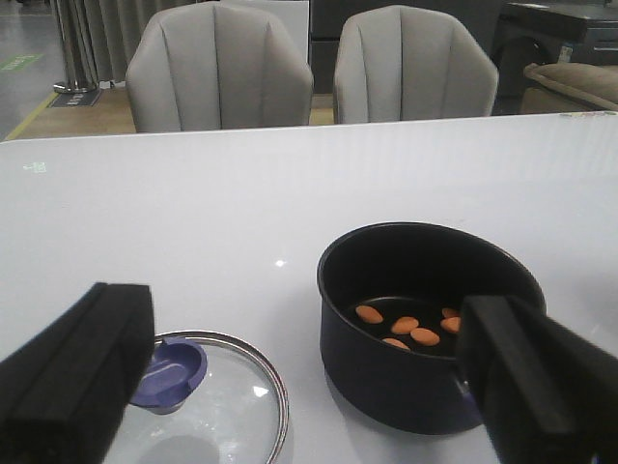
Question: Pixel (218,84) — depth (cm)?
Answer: 132.7 cm

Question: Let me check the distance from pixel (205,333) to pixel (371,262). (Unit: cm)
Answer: 16.6 cm

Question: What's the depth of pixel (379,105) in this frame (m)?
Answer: 1.381 m

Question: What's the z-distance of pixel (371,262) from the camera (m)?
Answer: 0.452 m

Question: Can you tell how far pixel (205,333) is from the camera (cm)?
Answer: 41.9 cm

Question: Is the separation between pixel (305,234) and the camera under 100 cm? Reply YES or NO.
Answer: YES

